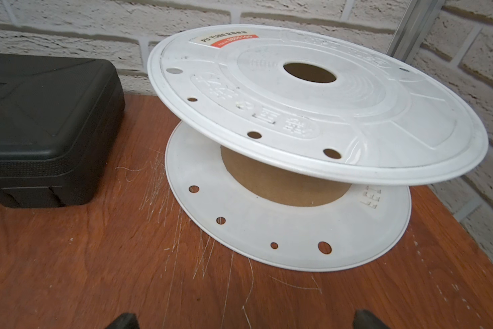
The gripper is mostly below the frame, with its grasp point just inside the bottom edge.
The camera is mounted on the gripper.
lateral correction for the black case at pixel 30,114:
left
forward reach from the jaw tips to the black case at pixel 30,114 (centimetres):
13.3
